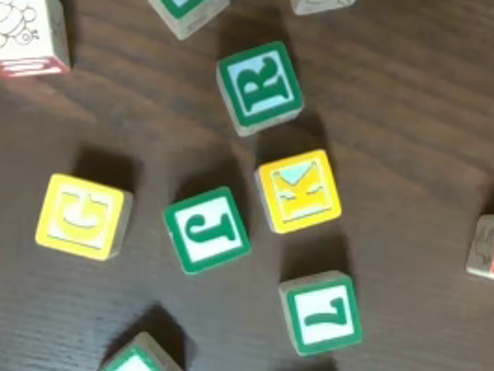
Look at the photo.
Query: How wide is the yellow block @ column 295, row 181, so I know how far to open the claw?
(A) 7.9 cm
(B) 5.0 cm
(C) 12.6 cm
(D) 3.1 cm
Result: D
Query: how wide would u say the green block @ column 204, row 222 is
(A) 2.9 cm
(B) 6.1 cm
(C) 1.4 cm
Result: A
